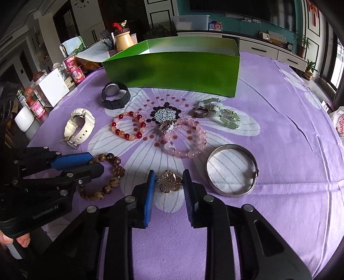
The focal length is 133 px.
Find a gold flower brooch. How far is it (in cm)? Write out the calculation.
Pixel: (169, 181)
Opposite edges: (166, 169), (172, 190)
Apparent size = √((172 - 166)² + (190 - 169)²) = 22 px
Physical size ≈ 2.1 cm
Distance = focal length · physical size / apparent size = 133 · 2.1 / 22 = 12.7 cm
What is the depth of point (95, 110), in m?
0.235
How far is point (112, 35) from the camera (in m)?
0.388
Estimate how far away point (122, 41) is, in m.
0.356
